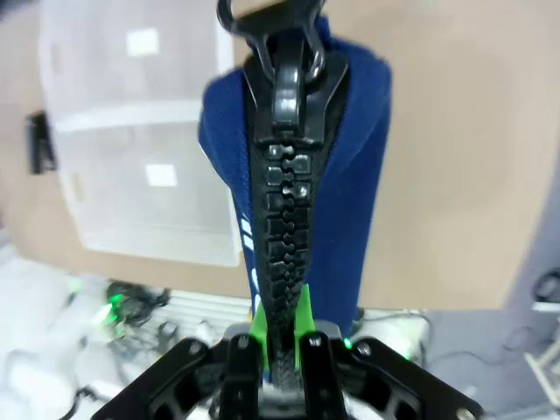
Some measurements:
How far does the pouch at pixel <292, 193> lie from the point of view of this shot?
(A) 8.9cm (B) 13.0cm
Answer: (A) 8.9cm
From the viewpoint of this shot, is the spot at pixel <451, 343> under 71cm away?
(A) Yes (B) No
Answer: (B) No
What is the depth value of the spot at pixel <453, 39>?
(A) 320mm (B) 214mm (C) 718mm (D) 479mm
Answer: (A) 320mm
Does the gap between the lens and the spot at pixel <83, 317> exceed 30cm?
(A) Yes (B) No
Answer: (A) Yes
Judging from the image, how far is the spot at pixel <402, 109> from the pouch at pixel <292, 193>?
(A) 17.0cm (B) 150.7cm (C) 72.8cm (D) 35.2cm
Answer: (D) 35.2cm
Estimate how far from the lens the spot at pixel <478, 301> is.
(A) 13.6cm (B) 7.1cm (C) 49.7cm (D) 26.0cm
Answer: (C) 49.7cm
